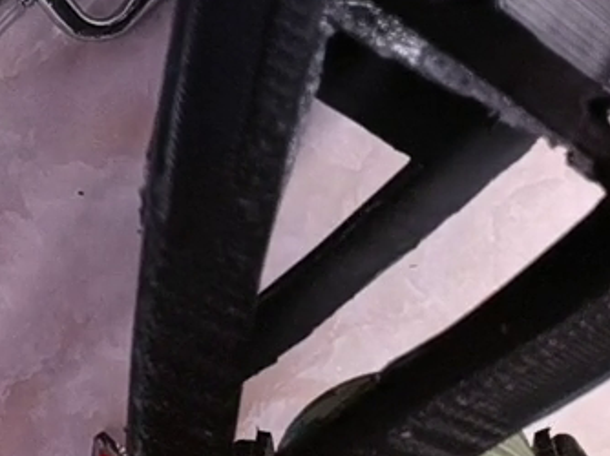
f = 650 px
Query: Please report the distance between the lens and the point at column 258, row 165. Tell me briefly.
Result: 0.045 meters from the camera.
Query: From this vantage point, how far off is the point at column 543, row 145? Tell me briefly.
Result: Depth: 0.214 meters.
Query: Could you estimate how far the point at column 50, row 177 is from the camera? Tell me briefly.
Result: Looks like 0.210 meters.
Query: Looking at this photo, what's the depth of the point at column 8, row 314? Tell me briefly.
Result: Roughly 0.204 meters from the viewpoint.
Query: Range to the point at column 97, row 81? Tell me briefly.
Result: Maybe 0.214 meters.
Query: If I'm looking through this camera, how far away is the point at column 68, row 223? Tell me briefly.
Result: 0.208 meters or so.
